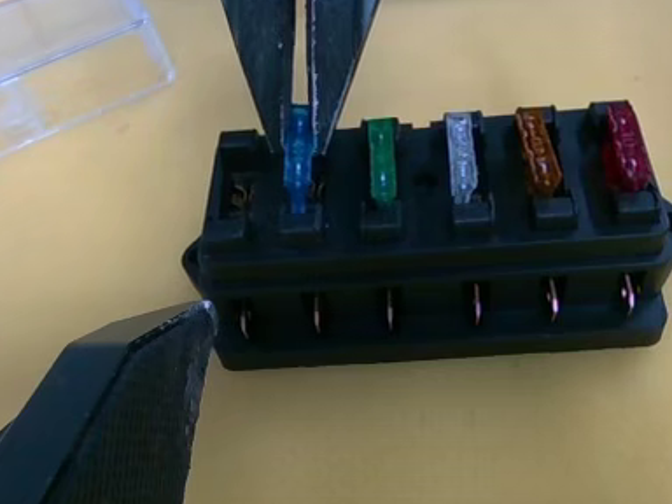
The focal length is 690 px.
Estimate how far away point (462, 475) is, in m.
0.13
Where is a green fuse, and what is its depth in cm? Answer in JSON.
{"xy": [384, 128], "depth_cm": 13.8}
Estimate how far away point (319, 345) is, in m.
0.14
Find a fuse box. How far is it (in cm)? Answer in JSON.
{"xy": [464, 235], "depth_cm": 13.0}
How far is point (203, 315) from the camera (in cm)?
10.1
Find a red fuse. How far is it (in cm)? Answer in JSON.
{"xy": [629, 168], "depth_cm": 13.1}
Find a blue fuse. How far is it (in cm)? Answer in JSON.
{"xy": [298, 133], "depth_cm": 13.5}
